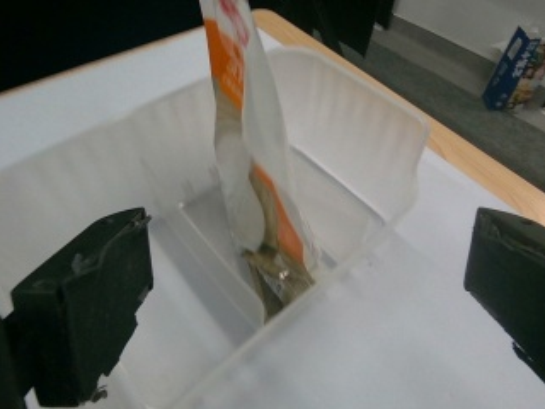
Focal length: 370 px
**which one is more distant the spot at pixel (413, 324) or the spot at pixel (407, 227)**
The spot at pixel (407, 227).

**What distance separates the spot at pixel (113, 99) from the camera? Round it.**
About 15 inches.

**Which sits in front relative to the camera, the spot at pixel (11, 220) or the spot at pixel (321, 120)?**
The spot at pixel (11, 220).

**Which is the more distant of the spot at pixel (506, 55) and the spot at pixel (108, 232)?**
The spot at pixel (506, 55).

